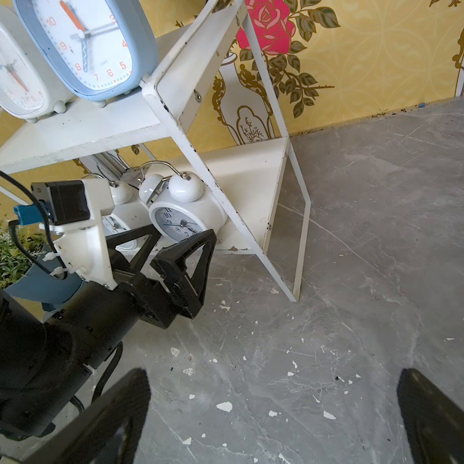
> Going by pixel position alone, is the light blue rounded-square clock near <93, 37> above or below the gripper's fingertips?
above
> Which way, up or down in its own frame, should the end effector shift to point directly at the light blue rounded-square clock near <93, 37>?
up
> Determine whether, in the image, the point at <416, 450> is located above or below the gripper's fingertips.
below
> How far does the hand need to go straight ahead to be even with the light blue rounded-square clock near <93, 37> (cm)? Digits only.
20.3
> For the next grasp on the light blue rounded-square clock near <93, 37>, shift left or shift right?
left
